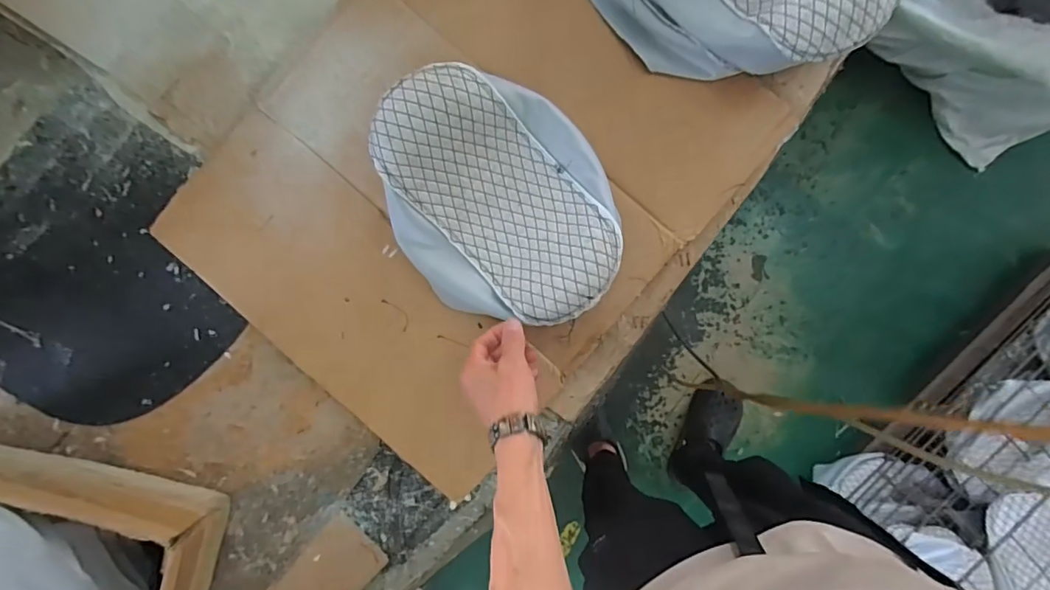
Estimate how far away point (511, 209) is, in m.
0.509
